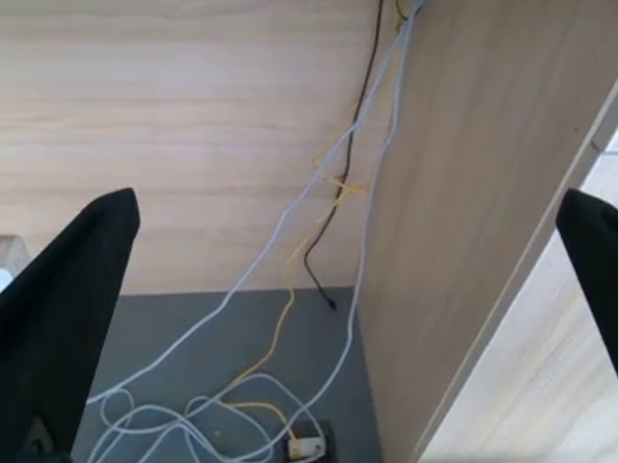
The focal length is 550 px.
Looking at this photo, is point (457, 93) farther from the camera than point (188, 185)? Reply YES or NO.
Answer:
NO
Find the depth of point (329, 39).
Answer:
About 88.4 cm
Of point (524, 170) and point (158, 457), which lies nearer to the camera?
Answer:
Point (524, 170)
Depth of point (361, 430) from the viewer?
Answer:
About 112.5 cm
Say whether point (403, 176) is located less than 200 cm from the camera that shot this. Reply YES or NO.
Answer:
YES
